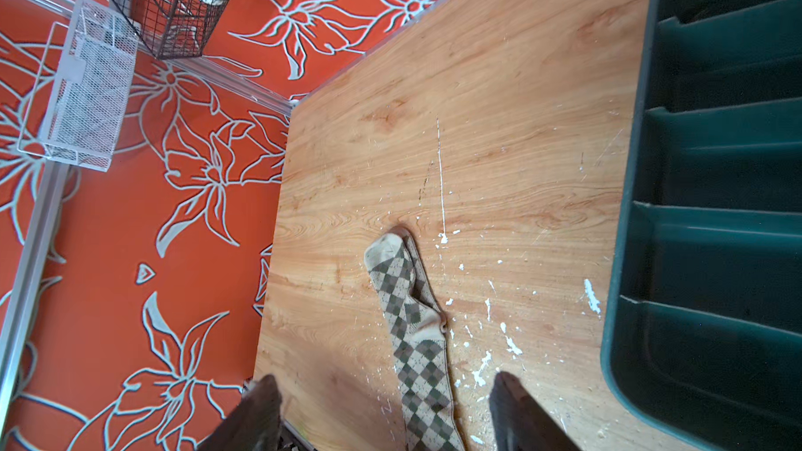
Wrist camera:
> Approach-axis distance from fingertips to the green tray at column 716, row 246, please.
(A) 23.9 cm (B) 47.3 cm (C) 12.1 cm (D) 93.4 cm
(C) 12.1 cm
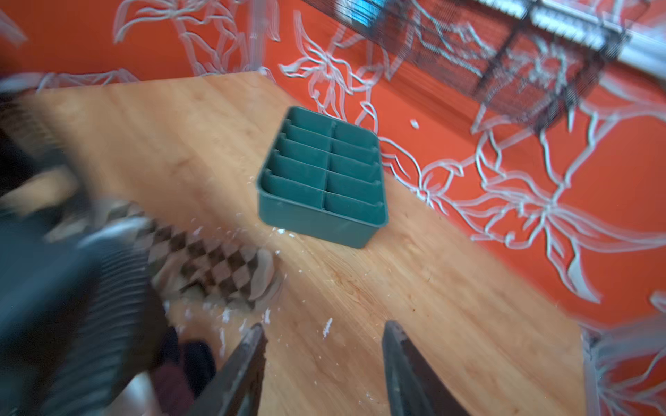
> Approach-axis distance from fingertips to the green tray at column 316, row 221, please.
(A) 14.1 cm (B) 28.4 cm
(B) 28.4 cm
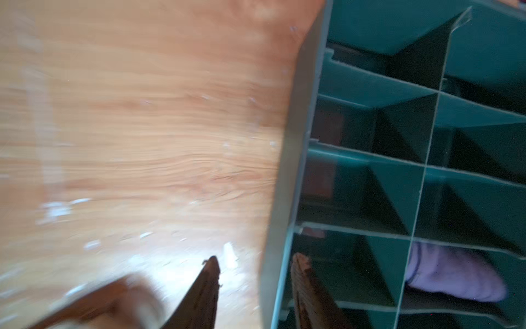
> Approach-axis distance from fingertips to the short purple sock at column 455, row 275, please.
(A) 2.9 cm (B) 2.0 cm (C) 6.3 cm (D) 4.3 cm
(D) 4.3 cm
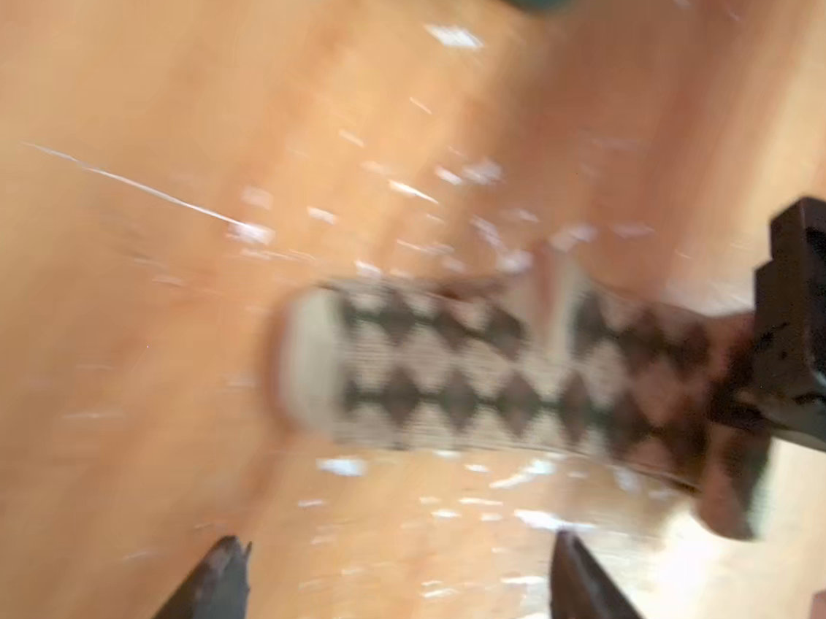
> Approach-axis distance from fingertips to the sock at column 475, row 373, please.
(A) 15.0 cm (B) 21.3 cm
(A) 15.0 cm
